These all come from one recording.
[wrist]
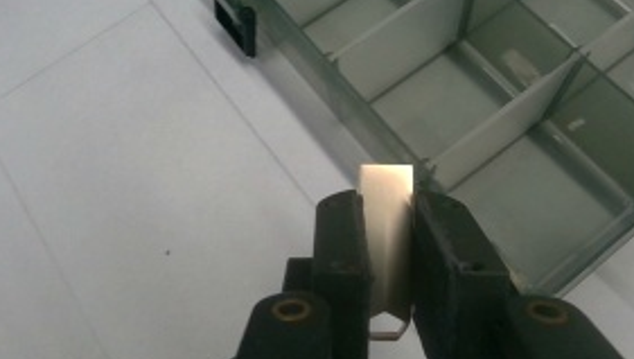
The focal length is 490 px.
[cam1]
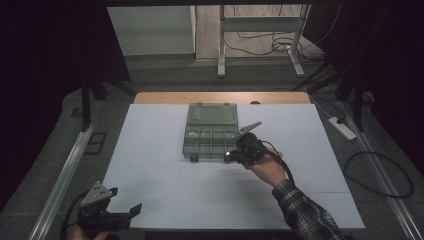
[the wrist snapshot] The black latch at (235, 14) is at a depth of 19.3 centimetres.
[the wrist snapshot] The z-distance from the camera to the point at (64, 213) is 19.8 centimetres.
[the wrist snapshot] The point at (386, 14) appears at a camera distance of 21.5 centimetres.
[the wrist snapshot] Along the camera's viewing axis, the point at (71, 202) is 20.0 centimetres out.
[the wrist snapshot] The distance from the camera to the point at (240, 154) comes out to 19.8 centimetres.
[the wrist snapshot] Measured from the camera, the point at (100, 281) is 18.6 centimetres away.
